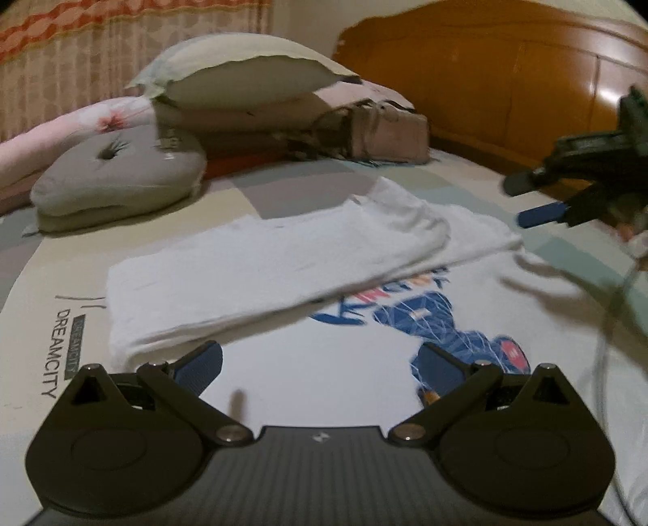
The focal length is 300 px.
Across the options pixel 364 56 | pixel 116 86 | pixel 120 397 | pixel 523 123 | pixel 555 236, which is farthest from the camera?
pixel 116 86

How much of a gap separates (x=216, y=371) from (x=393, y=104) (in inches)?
29.22

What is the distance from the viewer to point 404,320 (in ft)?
0.712

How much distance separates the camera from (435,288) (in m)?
0.250

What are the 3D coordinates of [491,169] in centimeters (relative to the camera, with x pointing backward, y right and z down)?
(-75.9, 50.8, -30.8)

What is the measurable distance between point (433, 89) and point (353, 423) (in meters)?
1.125

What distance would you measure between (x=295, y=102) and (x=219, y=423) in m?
0.733

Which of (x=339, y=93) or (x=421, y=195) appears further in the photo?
(x=339, y=93)

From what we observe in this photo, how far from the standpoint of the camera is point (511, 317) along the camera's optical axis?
0.727 ft

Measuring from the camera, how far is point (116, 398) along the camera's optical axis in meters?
0.063

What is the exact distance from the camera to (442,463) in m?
0.049

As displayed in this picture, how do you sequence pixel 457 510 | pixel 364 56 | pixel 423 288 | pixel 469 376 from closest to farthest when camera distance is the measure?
pixel 457 510 < pixel 469 376 < pixel 423 288 < pixel 364 56

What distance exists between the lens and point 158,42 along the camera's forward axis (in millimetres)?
1445

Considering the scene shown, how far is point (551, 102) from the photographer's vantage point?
1.763ft

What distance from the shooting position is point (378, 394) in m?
0.164

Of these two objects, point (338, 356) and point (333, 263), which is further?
point (333, 263)

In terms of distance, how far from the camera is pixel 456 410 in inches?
2.63

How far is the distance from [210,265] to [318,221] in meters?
0.142

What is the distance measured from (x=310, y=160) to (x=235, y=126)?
0.191 metres

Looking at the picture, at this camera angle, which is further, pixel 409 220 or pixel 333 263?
pixel 409 220

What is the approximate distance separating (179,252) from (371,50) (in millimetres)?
1403

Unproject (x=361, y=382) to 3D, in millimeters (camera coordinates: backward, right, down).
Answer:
(-172, 24, 66)

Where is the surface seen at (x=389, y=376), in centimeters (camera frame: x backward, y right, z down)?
(-17.5, 4.2, 6.4)
